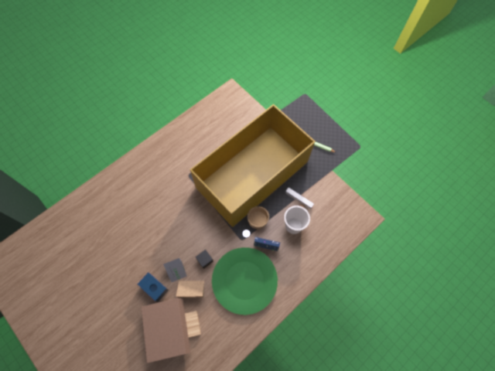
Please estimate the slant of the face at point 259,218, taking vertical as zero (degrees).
approx. 90°
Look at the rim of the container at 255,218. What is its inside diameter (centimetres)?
approx. 6.4 centimetres
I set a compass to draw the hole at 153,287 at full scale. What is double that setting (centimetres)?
approx. 2.4 centimetres
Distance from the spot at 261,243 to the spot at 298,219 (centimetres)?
approx. 16.2 centimetres
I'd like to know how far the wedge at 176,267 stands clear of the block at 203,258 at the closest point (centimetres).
approx. 4.5 centimetres
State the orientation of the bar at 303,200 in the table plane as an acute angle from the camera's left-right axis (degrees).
approx. 36°
